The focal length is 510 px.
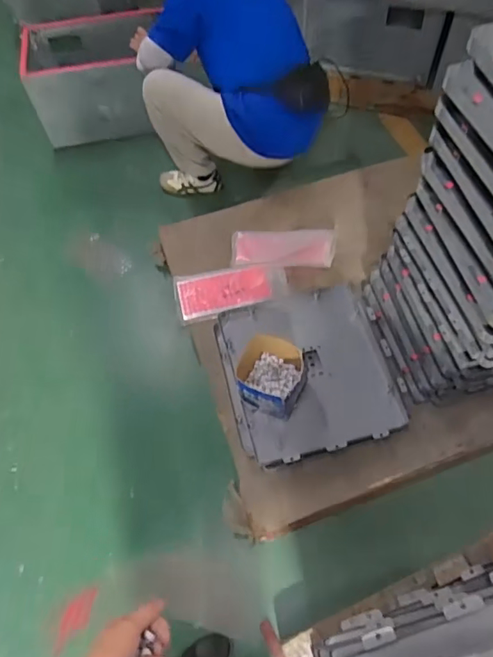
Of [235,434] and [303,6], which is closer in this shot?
[235,434]

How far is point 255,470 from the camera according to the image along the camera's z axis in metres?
1.239

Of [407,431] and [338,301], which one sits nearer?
[407,431]

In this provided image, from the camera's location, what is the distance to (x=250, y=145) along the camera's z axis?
62.03 inches

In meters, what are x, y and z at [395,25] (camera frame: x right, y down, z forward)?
(0.504, -1.024, 1.721)

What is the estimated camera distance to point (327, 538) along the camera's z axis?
1223 millimetres

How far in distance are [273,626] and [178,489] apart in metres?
0.400

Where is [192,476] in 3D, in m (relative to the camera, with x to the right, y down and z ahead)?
(-0.146, 0.397, 1.368)

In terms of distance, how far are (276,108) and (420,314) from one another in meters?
0.776

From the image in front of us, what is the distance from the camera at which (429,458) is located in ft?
3.989

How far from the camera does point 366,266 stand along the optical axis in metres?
1.523

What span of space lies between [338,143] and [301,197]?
1.140ft

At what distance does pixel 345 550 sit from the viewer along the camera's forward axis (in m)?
1.216

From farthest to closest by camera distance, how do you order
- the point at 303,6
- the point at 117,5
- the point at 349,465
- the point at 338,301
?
the point at 117,5 → the point at 303,6 → the point at 338,301 → the point at 349,465

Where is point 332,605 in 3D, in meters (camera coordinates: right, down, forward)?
(0.204, 0.657, 1.206)

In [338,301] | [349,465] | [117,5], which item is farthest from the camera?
[117,5]

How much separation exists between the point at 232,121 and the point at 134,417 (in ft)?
3.029

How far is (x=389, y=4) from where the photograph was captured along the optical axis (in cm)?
167.9

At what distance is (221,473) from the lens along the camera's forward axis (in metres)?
1.350

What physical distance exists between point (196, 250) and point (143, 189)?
1.383 ft

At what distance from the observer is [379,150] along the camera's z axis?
2065 mm

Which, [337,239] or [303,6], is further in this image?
[303,6]

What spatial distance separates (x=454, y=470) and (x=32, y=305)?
129.5 centimetres
